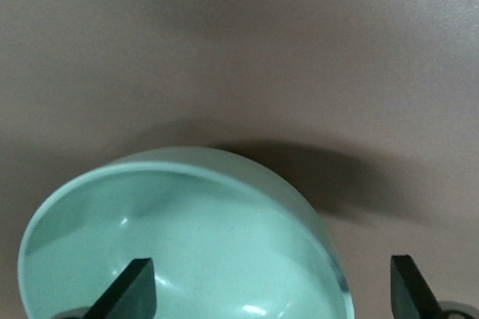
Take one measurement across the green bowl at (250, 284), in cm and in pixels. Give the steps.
True size ~ 12.4 cm
Edges: (19, 254), (335, 254)
Size in the image = 335 - 19 = 316 px
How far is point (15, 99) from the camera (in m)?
0.199
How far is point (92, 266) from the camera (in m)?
0.185
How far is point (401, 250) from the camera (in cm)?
19.9
